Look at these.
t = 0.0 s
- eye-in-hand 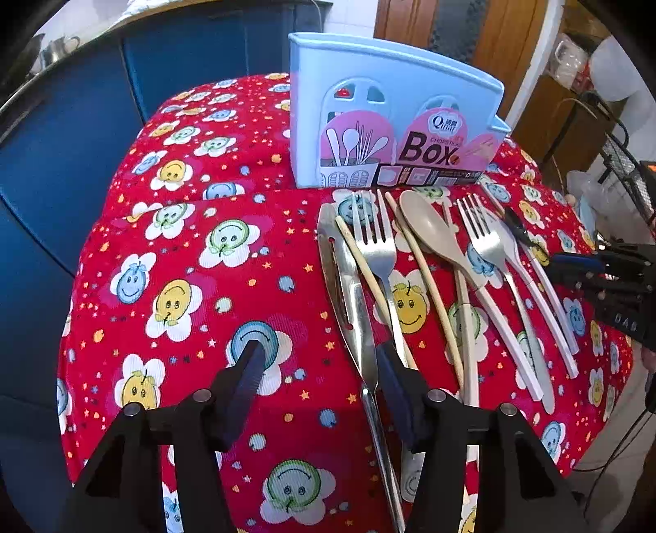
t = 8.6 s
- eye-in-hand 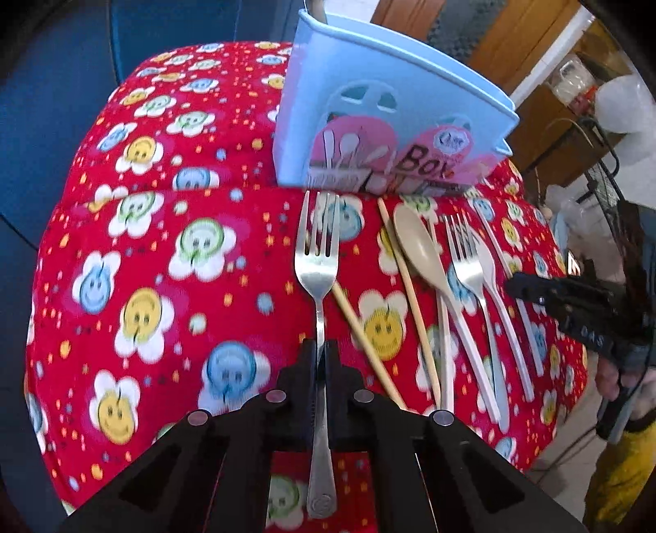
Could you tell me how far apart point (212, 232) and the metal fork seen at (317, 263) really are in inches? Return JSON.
{"estimate_in": 2.5}
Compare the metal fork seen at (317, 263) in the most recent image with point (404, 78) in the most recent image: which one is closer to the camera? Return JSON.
{"estimate": "point (404, 78) in the most recent image"}
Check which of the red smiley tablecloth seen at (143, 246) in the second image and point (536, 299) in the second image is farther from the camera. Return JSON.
{"estimate": "point (536, 299) in the second image"}
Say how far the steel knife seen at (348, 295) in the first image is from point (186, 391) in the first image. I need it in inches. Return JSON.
{"estimate_in": 4.0}
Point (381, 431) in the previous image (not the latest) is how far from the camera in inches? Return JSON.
{"estimate_in": 4.1}
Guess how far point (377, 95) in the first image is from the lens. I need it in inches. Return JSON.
{"estimate_in": 4.7}
